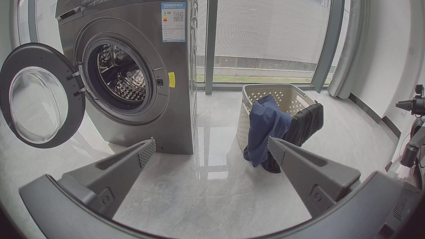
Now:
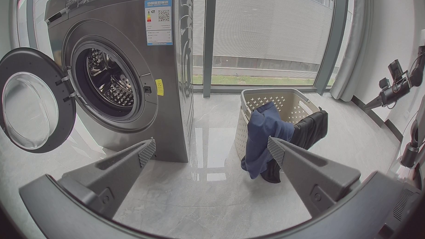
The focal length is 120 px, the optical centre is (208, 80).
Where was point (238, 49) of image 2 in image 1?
[238, 48]
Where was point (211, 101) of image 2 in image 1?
[213, 98]
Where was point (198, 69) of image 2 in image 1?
[200, 69]
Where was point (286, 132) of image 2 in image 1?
[284, 121]
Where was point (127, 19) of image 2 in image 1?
[145, 19]
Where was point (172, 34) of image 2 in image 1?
[185, 32]
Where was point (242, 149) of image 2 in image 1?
[244, 141]
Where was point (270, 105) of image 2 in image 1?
[269, 98]
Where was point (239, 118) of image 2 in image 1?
[241, 111]
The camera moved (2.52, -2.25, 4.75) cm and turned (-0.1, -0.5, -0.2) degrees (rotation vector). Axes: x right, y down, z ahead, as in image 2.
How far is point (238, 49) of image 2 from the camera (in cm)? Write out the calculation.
In image 1: (238, 48)
Lens distortion: small
Without the rotation = (238, 48) rotated by (0.1, 0.5, 0.2) degrees = (239, 48)
Shift in x = 239 − 238 = 1 px, too small to triangulate
Depth ≈ 111.0 cm
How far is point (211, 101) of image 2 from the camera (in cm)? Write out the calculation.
In image 1: (213, 98)
Lens distortion: small
Without the rotation = (213, 98) rotated by (0.1, 0.5, 0.2) degrees = (214, 98)
Shift in x = 214 − 211 = 3 px, too small to triangulate
Depth ≈ 108.6 cm
